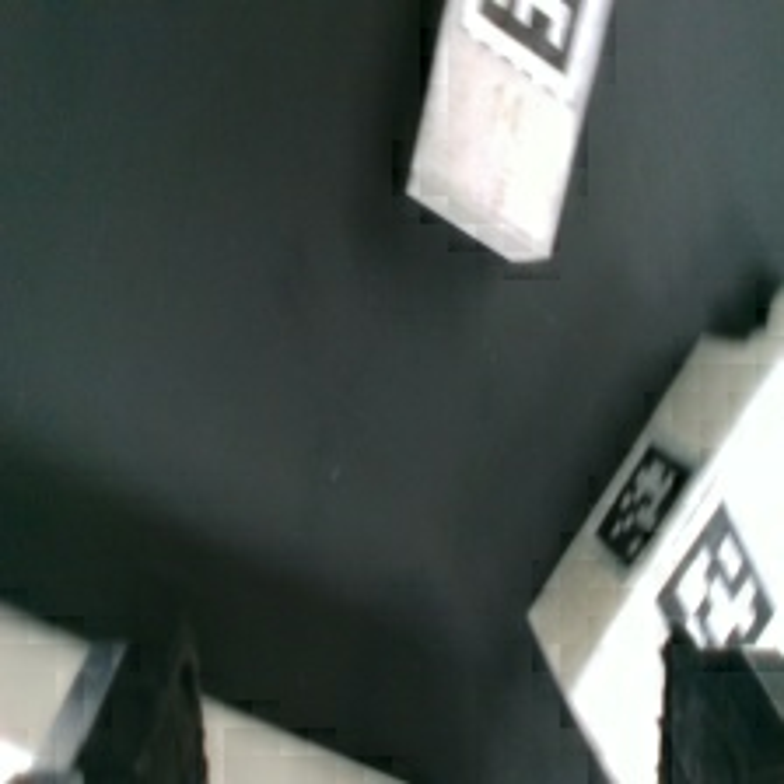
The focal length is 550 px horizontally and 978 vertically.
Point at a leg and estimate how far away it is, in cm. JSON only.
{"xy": [491, 134], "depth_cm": 11.3}
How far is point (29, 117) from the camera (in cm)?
13.9
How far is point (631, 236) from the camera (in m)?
0.146
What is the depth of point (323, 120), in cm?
14.1
